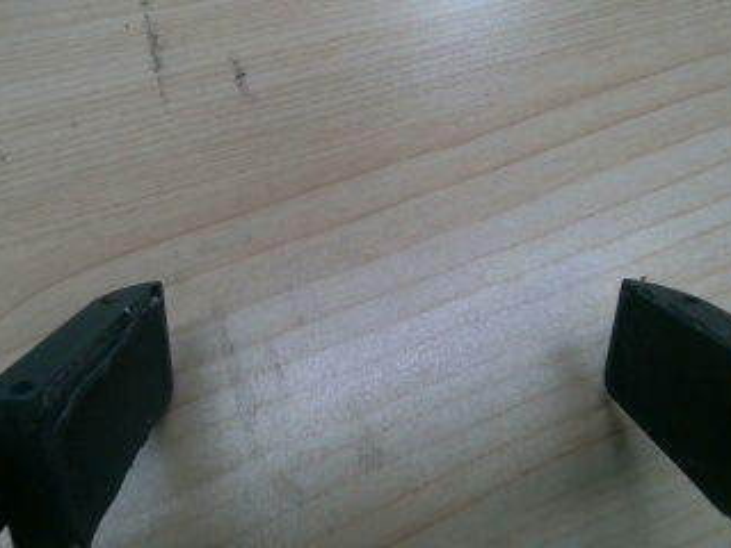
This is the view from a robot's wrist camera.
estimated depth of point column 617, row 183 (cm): 12.4
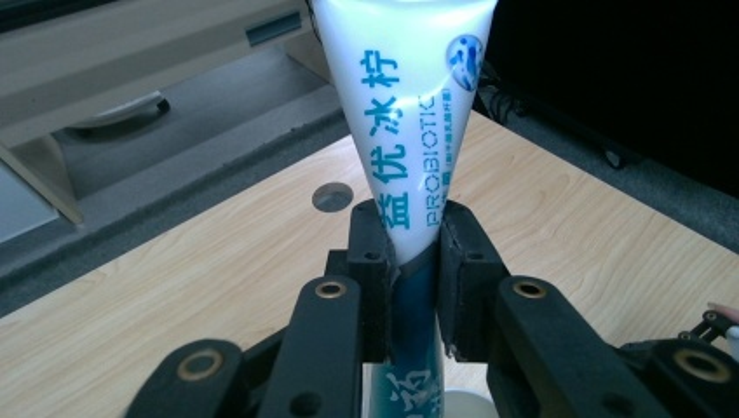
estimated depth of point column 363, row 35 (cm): 7.2
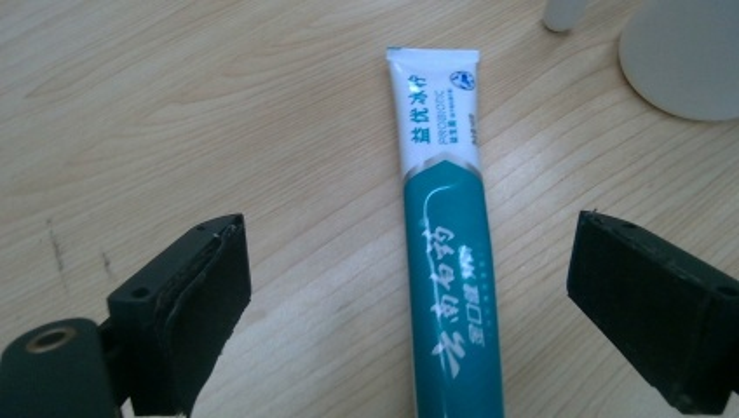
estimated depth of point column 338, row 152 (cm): 18.5
